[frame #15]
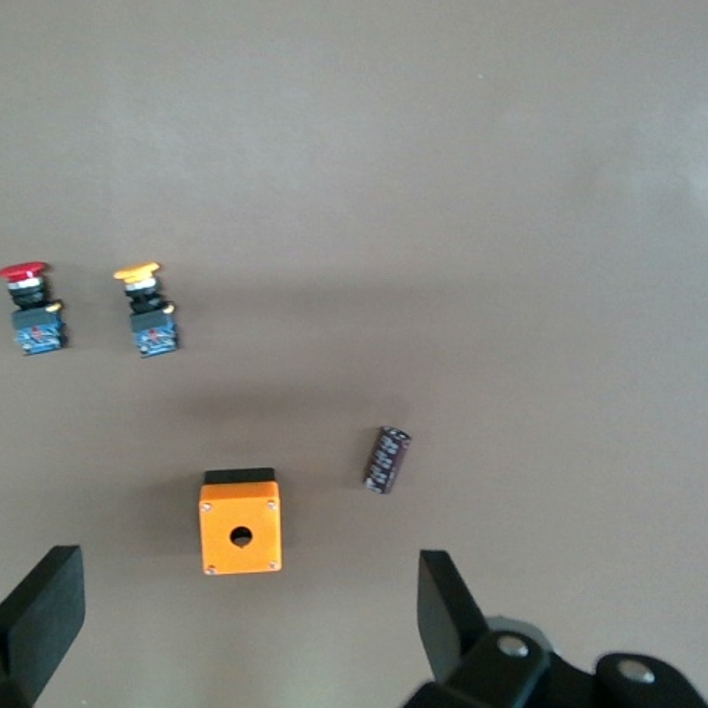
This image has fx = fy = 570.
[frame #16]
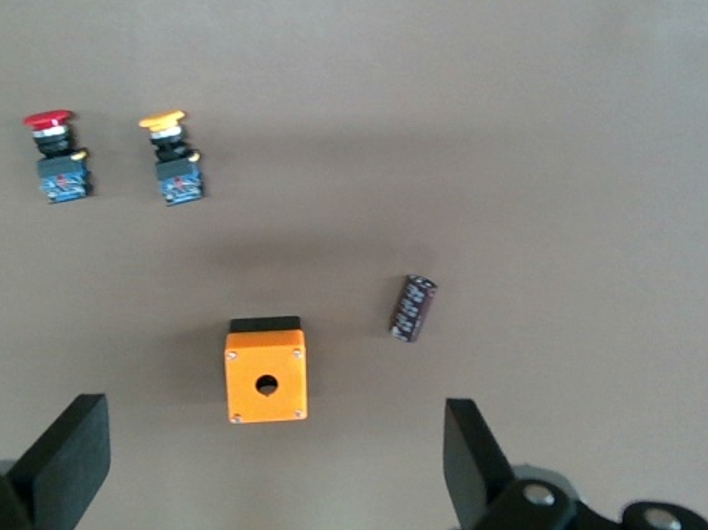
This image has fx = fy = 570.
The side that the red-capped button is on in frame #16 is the left.
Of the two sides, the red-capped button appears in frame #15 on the left.
